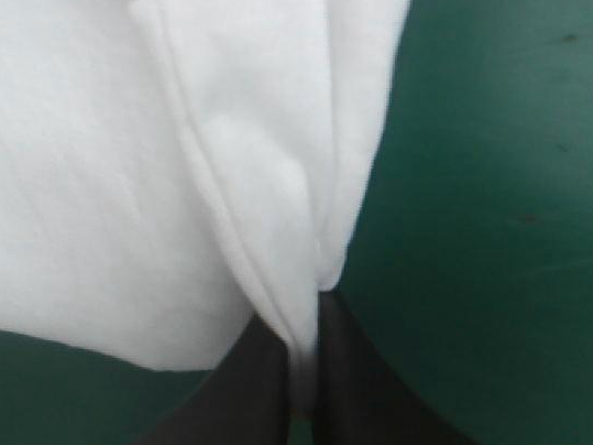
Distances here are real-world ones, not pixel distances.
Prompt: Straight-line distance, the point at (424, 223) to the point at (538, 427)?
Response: 5.1 centimetres

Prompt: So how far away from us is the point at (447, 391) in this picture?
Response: 11.7 centimetres

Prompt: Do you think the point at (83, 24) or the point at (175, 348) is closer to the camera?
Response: the point at (83, 24)

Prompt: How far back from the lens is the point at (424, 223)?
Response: 10.3 centimetres

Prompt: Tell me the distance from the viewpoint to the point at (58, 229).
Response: 12.2 centimetres

